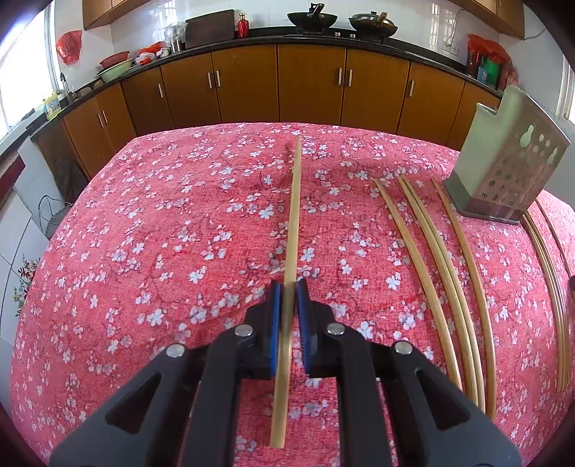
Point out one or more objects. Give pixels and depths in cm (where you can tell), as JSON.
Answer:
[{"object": "tabletop", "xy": [180, 216], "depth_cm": 16.6}, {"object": "kitchen cabinets", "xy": [309, 86], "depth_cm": 103.5}, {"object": "utensil holder", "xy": [503, 158]}]

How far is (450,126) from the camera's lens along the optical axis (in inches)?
40.62

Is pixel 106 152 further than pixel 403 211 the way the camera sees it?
Yes

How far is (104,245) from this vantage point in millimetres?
146

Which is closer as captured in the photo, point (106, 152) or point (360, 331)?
point (360, 331)

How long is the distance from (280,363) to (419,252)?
0.122 meters

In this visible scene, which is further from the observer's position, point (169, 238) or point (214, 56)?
point (214, 56)

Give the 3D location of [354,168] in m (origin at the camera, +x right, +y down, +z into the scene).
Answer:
(0.067, -0.065, 0.203)

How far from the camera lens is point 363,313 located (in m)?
0.117

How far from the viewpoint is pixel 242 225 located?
0.520ft

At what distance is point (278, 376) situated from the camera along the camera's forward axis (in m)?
0.094

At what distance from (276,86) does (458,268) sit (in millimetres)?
1276

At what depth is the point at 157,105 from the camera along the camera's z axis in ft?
3.697

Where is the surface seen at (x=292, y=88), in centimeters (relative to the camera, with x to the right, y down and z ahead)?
(3.4, -82.9, 105.4)

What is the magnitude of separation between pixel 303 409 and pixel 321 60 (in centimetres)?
132.0

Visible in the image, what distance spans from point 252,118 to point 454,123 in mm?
1342

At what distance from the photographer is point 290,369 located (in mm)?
98

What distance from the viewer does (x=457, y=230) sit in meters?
0.152
